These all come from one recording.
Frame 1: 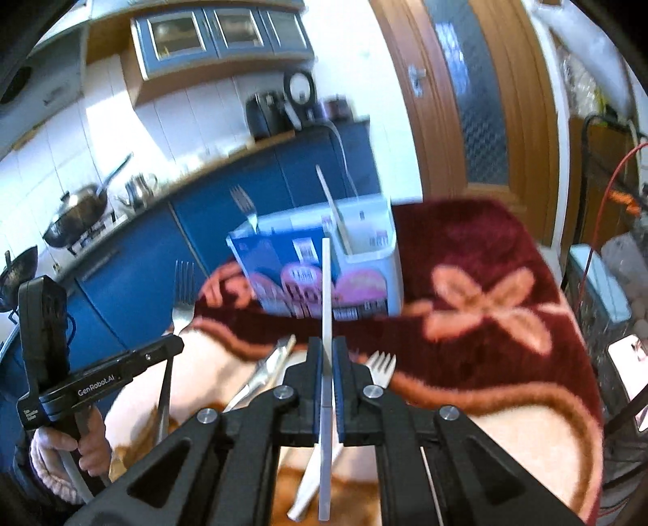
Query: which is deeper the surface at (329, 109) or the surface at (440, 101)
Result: surface at (329, 109)
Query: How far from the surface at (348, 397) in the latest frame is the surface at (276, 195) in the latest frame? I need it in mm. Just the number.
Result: 973
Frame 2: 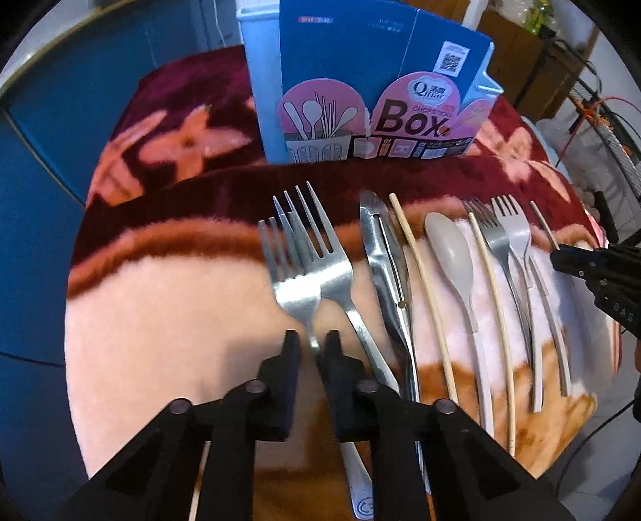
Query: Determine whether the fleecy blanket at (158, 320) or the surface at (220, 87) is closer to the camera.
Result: fleecy blanket at (158, 320)
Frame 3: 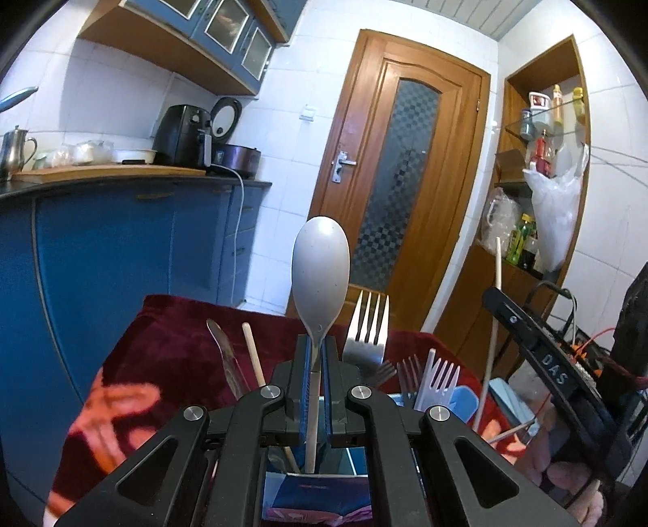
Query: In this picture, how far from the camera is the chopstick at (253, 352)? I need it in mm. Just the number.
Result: 143
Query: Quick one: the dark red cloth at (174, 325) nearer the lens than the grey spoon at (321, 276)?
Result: No
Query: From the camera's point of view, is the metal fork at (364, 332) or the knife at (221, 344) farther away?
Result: metal fork
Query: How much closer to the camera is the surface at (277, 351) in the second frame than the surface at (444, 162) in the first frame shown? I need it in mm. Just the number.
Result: 1064
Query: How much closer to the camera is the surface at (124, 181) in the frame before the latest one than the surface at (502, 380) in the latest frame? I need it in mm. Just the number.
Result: 290
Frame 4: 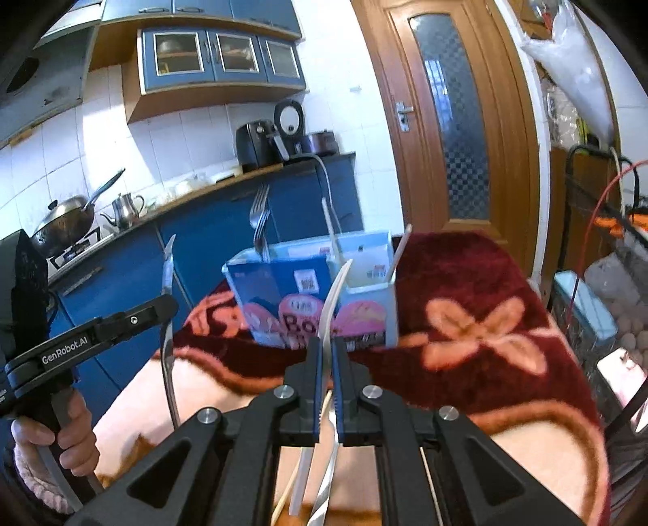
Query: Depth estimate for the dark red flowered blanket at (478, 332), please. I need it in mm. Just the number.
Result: 257
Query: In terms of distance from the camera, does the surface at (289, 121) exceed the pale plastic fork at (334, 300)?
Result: Yes
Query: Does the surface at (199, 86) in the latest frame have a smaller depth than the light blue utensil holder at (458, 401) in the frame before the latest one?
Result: No
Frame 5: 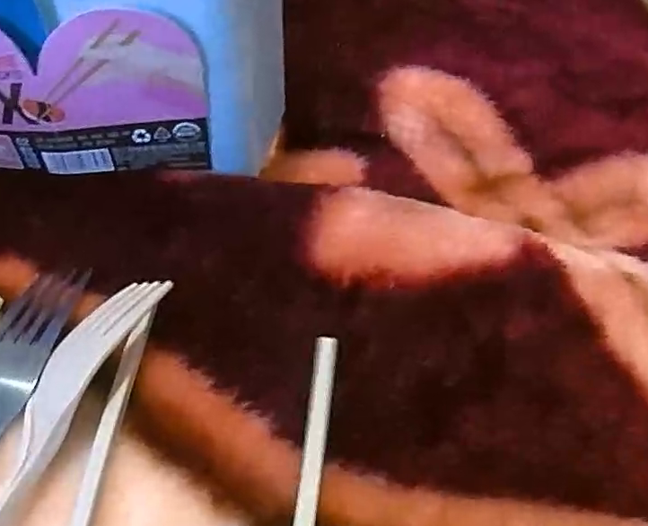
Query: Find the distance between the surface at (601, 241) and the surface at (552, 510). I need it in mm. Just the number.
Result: 114
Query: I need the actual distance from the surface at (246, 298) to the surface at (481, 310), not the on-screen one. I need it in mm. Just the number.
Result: 66
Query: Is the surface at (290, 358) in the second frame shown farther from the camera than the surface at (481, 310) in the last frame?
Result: No
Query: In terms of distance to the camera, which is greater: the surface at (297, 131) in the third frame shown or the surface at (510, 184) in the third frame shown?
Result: surface at (297, 131) in the third frame shown
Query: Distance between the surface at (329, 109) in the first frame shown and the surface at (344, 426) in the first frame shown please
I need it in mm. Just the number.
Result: 1498
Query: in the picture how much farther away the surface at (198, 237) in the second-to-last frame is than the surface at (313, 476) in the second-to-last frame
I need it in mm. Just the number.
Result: 590
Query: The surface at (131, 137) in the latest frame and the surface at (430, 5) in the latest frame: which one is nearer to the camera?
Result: surface at (131, 137) in the latest frame
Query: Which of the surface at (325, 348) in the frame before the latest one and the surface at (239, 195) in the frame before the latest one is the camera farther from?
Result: surface at (239, 195) in the frame before the latest one
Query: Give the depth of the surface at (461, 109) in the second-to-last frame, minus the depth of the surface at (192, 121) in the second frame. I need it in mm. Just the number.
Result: 746
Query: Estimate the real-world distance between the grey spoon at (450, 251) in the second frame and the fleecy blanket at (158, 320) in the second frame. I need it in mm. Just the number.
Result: 178
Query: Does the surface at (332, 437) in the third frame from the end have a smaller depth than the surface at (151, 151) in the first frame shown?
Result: Yes
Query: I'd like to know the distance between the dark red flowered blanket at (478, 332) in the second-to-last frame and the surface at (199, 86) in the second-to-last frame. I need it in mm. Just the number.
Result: 1315
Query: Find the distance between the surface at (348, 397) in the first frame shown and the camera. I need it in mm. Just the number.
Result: 76
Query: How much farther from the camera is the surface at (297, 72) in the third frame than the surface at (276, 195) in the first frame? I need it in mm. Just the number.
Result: 166
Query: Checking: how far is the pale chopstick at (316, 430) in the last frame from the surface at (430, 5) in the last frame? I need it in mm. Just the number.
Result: 238
